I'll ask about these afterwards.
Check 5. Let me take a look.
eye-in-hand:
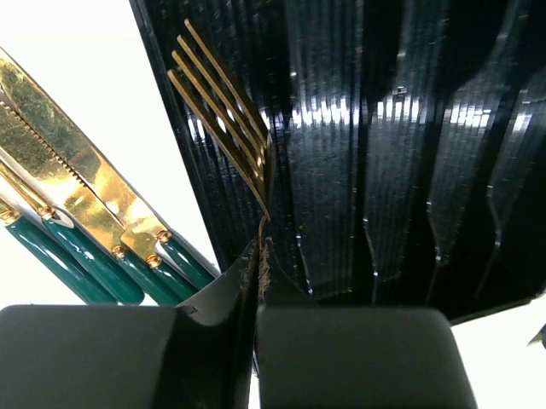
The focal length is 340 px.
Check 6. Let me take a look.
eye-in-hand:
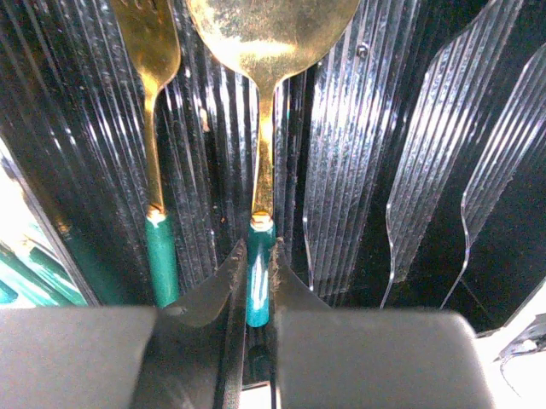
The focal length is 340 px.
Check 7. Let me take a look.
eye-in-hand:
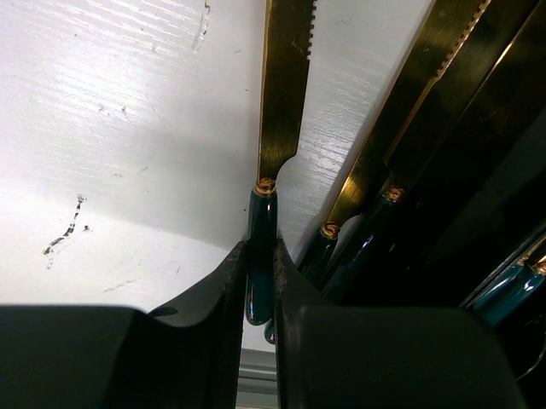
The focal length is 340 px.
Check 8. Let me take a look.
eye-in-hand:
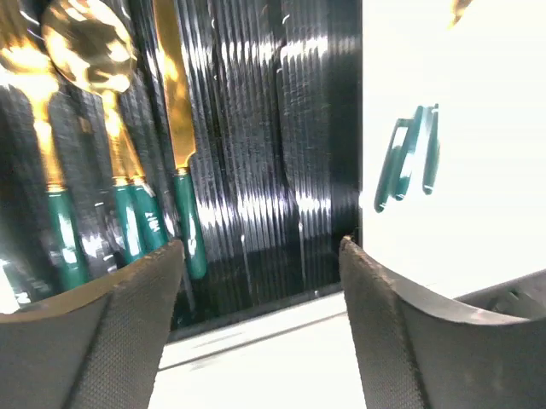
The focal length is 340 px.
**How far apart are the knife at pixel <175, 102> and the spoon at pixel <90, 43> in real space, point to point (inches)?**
The straight-line distance between the knife at pixel <175, 102> and the spoon at pixel <90, 43> is 2.2 inches.

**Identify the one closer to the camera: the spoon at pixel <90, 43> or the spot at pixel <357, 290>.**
Comparing the spoon at pixel <90, 43> and the spot at pixel <357, 290>, the smaller distance from the camera belongs to the spot at pixel <357, 290>.

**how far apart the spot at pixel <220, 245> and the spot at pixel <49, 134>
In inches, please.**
The distance from the spot at pixel <220, 245> to the spot at pixel <49, 134> is 5.2 inches.

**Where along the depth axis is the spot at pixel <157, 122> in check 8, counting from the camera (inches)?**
The depth of the spot at pixel <157, 122> in check 8 is 8.5 inches.

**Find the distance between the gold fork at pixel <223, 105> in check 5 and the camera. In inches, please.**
The distance from the camera to the gold fork at pixel <223, 105> in check 5 is 4.9 inches.

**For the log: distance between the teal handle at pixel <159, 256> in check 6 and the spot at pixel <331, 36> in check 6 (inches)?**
Between the teal handle at pixel <159, 256> in check 6 and the spot at pixel <331, 36> in check 6, the distance is 4.4 inches.

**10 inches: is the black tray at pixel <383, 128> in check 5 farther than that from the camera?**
no

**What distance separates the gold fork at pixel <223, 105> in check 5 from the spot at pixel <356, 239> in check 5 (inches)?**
distance from the gold fork at pixel <223, 105> in check 5 to the spot at pixel <356, 239> in check 5 is roughly 5.5 inches

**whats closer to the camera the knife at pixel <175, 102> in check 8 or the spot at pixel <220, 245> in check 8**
Of the knife at pixel <175, 102> in check 8 and the spot at pixel <220, 245> in check 8, the lower depth value goes to the knife at pixel <175, 102> in check 8.

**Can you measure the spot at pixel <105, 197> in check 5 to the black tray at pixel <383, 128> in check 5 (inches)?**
A string stretched from the spot at pixel <105, 197> in check 5 to the black tray at pixel <383, 128> in check 5 would measure 5.9 inches.

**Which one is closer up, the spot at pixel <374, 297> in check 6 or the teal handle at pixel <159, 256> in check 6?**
Between the teal handle at pixel <159, 256> in check 6 and the spot at pixel <374, 297> in check 6, the nearer to the camera turns out to be the teal handle at pixel <159, 256> in check 6.

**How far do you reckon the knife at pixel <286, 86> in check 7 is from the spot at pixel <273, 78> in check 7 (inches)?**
Going straight from the knife at pixel <286, 86> in check 7 to the spot at pixel <273, 78> in check 7 covers 0.2 inches.

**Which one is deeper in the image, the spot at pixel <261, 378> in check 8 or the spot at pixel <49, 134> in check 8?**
Ranking the spot at pixel <49, 134> in check 8 and the spot at pixel <261, 378> in check 8 by depth, the farther comes out as the spot at pixel <261, 378> in check 8.

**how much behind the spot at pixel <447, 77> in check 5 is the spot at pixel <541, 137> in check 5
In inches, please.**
Taking the spot at pixel <447, 77> in check 5 as the reference, the spot at pixel <541, 137> in check 5 is farther away by 1.5 inches.

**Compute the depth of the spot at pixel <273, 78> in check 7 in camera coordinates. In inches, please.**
The spot at pixel <273, 78> in check 7 lies at roughly 4.0 inches from the camera.

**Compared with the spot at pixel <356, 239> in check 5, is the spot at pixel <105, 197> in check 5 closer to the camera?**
yes

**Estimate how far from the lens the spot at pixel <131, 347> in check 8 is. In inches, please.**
The depth of the spot at pixel <131, 347> in check 8 is 3.9 inches.

